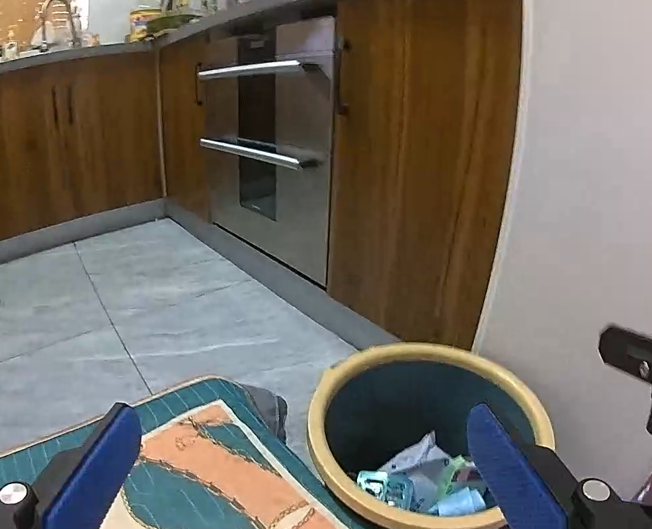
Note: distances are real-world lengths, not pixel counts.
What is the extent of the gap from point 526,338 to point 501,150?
26.3cm

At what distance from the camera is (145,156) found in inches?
60.85

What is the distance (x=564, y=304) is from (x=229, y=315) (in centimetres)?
81.1

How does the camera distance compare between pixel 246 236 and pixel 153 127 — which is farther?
pixel 153 127

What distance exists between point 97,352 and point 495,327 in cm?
84.5

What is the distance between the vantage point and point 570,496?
0.064 m

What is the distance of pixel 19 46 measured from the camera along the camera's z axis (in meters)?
1.344

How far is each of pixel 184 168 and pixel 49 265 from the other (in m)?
0.628

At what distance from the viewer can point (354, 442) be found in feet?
1.553

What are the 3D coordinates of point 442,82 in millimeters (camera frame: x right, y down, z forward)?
(182, -282, 569)

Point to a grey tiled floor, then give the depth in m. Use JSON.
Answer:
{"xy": [121, 312], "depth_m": 1.000}

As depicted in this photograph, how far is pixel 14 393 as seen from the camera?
2.187 feet

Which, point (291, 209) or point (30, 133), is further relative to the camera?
point (30, 133)

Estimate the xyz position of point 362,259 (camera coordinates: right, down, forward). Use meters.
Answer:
(0.072, -0.011, 0.814)

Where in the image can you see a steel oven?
(269, 146)

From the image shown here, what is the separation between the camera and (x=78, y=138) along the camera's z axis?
132.4 cm

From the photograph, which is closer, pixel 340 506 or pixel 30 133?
pixel 340 506

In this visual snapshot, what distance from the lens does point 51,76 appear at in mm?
1154

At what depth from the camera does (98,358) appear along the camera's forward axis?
32.22 inches
